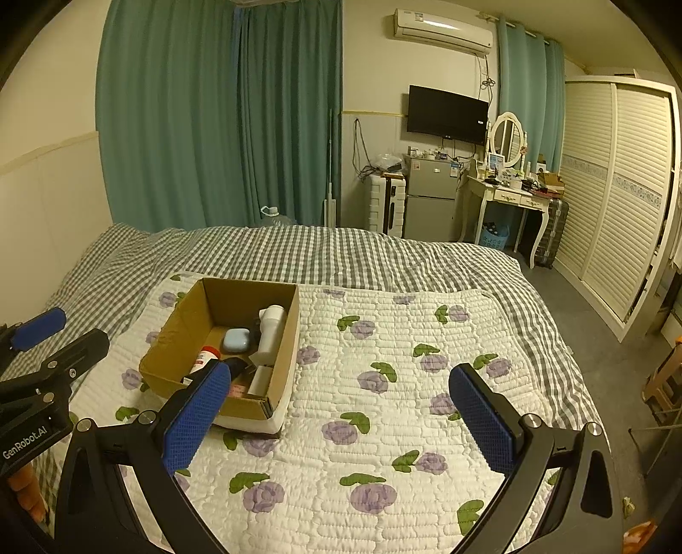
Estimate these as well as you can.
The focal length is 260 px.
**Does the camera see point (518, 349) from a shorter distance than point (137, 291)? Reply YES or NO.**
YES.

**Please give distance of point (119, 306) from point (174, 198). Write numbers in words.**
One thousand one hundred thirty-three millimetres.

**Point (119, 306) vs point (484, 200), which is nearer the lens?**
Point (119, 306).

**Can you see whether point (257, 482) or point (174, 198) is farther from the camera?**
Point (174, 198).

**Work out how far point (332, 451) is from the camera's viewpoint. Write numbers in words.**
Two hundred eighty-three millimetres.

